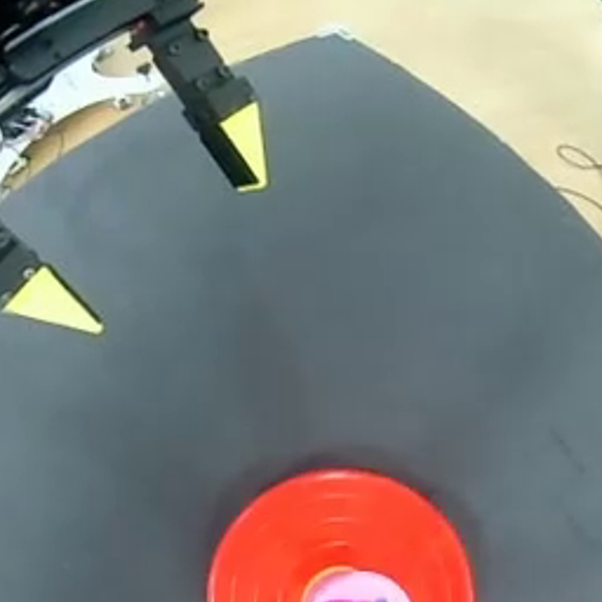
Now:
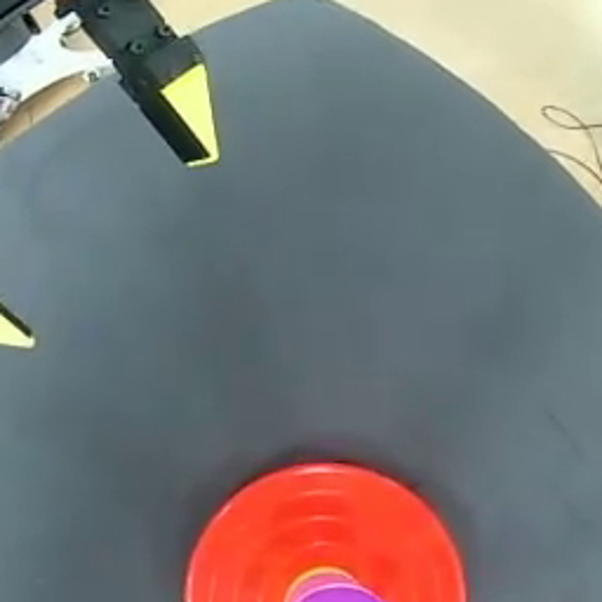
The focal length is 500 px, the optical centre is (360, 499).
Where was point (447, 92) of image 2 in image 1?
[465, 132]
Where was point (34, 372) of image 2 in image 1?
[71, 377]
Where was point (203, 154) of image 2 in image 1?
[253, 180]
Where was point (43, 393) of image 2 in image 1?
[79, 397]
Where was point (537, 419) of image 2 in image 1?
[544, 439]
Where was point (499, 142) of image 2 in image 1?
[513, 180]
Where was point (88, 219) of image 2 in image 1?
[127, 237]
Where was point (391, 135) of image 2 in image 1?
[412, 171]
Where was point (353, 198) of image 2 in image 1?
[377, 230]
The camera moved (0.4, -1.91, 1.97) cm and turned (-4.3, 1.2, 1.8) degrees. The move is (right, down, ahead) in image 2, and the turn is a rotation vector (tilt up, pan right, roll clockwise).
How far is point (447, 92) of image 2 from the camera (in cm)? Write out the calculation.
Same point in image 1: (465, 132)
Lens distortion: too large to triangulate
Depth by eye: about 32.8 cm
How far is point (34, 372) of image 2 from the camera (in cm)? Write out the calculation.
Same point in image 1: (71, 377)
Lens distortion: too large to triangulate
Depth by eye: about 29.1 cm
